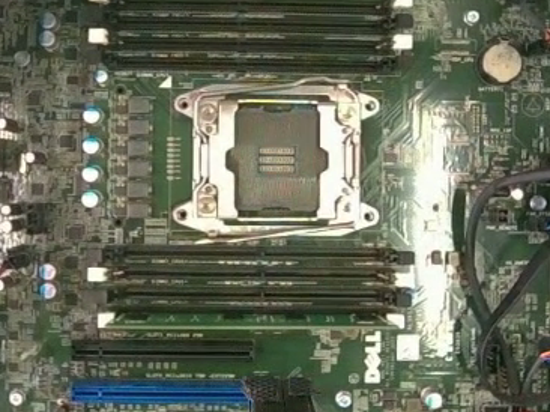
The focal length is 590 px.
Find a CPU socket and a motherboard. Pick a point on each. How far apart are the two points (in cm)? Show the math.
CPU socket: at (277, 152), depth ≈ 30.1 cm
Motherboard: at (214, 179), depth ≈ 29.9 cm
Difference in the image plane ≈ 3.5 cm
Depth difference = 30.1 - 29.9 = 0.2 cm
Total distance = sqrt(difference in the image plane^2 + depth difference^2) = sqrt(3.5^2 + 0.2^2) = 3.5 cm
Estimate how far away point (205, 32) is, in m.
0.302
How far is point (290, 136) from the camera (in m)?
0.301
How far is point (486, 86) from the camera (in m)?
0.307
